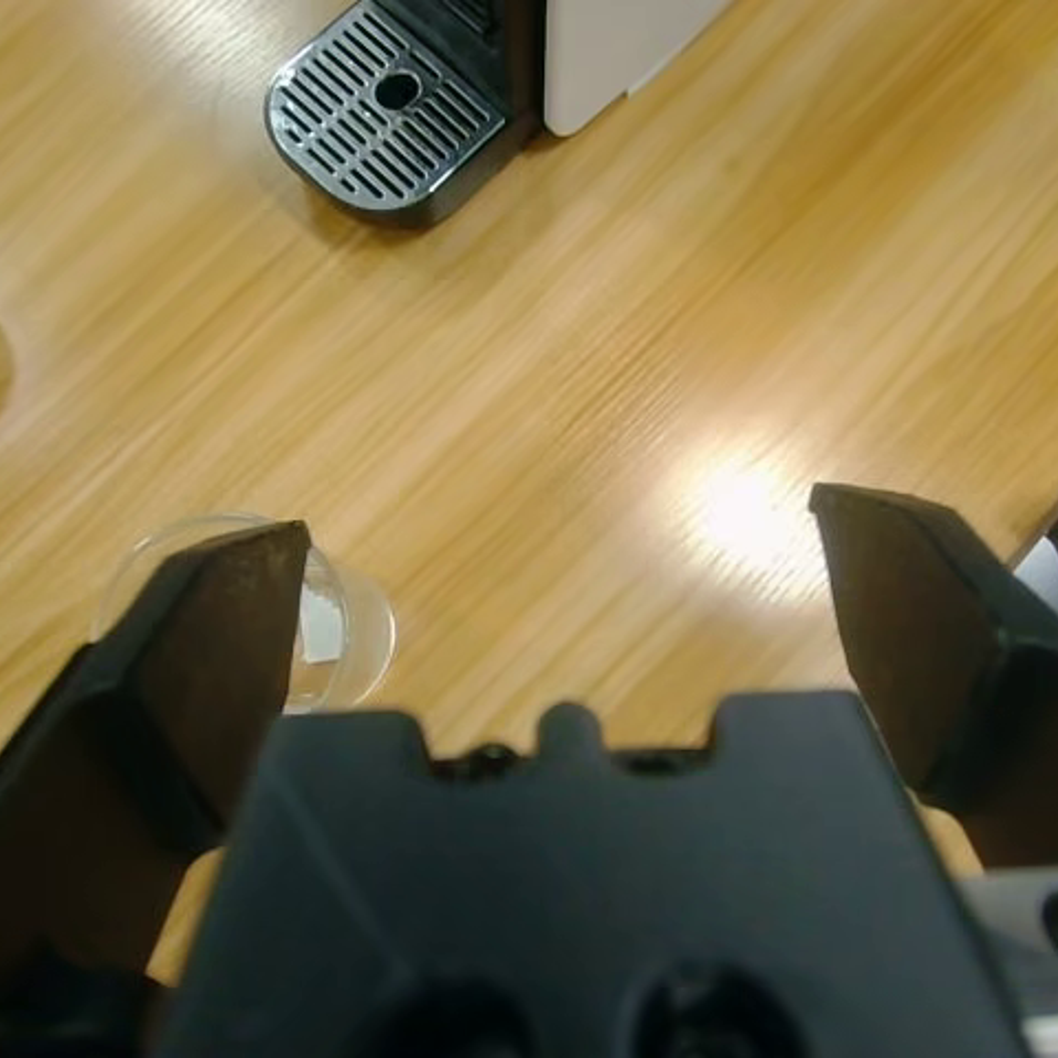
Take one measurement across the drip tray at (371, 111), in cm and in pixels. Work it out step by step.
Physical size ≈ 8.1 cm
Edge pixels: (300, 55), (447, 179)
Size in the image = √((447 − 300)² + (179 − 55)²) = 192 px
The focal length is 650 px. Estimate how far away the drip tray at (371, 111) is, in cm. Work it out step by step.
Distance = focal length × physical size / size in the image = 650 × 8.1 / 192 = 27.4 cm
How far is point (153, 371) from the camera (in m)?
0.279
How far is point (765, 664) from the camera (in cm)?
28.0
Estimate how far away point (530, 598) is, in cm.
27.8
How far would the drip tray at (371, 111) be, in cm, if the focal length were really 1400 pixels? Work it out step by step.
Distance = focal length × physical size / size in the image = 1400 × 8.1 / 192 = 59.1 cm
